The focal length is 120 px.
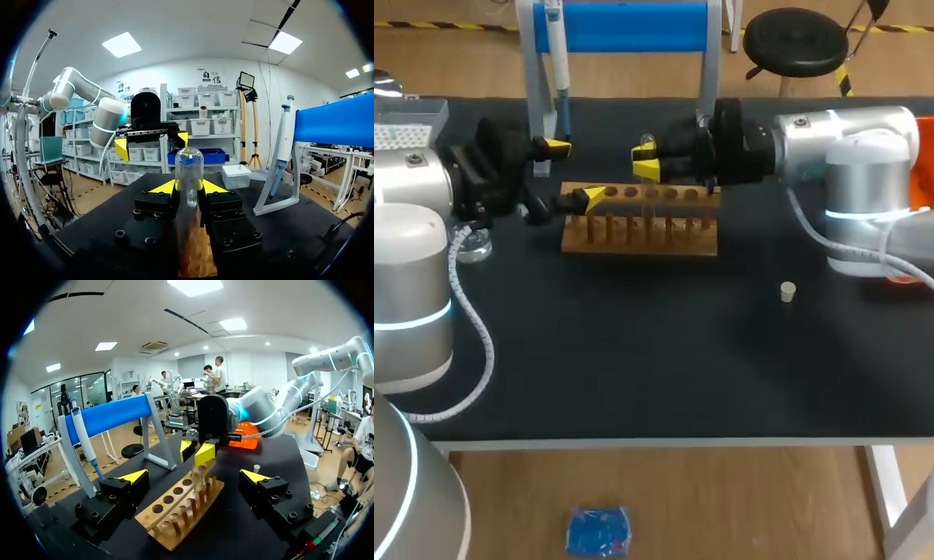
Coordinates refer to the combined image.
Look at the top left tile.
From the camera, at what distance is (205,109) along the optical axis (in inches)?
64.11

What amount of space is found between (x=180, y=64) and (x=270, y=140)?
2478 millimetres

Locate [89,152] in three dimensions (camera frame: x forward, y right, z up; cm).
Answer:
(236.4, -254.5, -41.9)

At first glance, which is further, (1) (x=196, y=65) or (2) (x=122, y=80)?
(2) (x=122, y=80)

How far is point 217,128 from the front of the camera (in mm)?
1764

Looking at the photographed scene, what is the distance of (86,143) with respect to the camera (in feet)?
8.03

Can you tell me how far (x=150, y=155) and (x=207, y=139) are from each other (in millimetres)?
1070

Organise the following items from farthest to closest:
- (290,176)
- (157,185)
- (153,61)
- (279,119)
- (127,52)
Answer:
(153,61)
(279,119)
(127,52)
(290,176)
(157,185)

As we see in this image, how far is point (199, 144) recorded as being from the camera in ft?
7.69

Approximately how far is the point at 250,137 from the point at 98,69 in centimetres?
383.9

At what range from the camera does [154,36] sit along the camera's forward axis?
151.1cm

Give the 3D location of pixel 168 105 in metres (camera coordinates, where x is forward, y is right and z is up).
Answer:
(2.233, -0.381, 0.576)

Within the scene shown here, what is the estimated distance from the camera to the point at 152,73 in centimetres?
240.3

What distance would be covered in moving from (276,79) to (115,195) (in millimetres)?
3306

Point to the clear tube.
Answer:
(189, 166)

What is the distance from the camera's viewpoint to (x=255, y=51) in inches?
71.69

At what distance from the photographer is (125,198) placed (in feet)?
1.22

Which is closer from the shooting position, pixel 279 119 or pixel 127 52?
pixel 127 52
